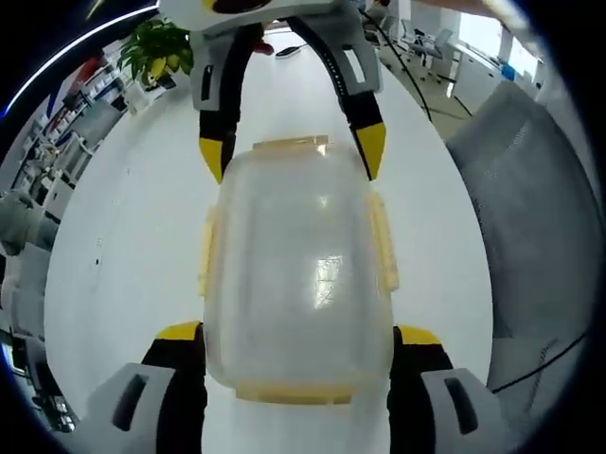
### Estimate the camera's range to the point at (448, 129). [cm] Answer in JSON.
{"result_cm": 132}

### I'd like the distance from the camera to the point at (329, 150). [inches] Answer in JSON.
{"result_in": 6}

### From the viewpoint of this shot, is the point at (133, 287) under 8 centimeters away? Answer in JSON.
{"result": false}

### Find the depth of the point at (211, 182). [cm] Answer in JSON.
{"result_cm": 24}

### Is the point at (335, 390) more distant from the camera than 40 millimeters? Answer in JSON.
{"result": true}

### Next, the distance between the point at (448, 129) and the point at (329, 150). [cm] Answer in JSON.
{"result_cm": 204}

